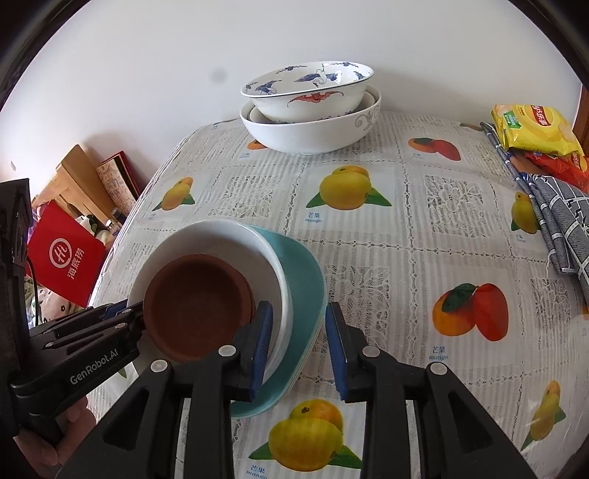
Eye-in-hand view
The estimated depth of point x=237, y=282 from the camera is 13.7 centimeters.
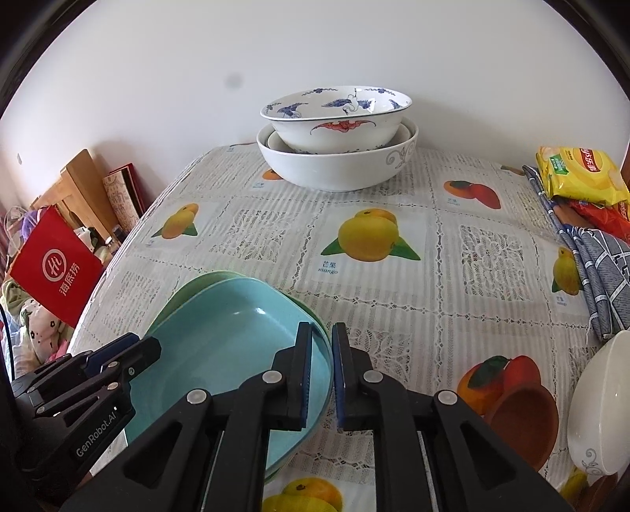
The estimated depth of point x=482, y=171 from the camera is 29.0 centimeters.
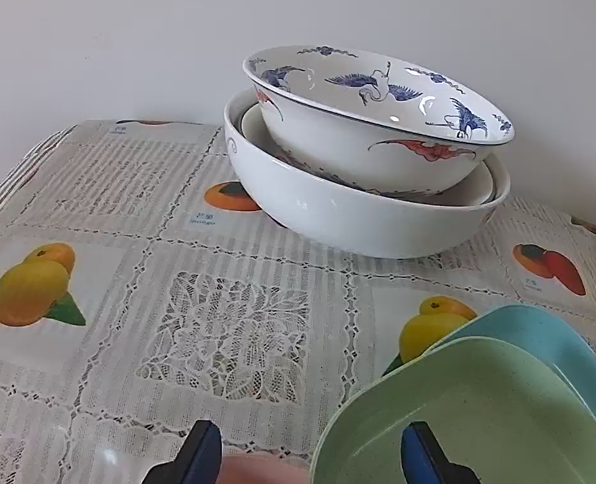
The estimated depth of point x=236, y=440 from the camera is 15.1 centimeters.
